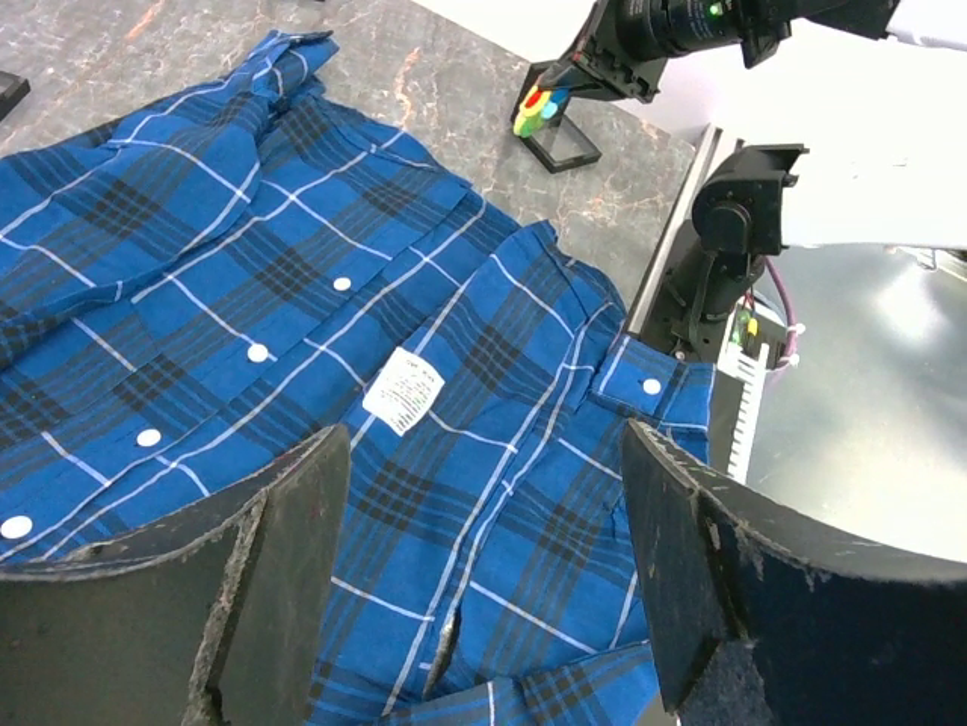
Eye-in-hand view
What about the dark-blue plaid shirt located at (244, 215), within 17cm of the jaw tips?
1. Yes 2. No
2.
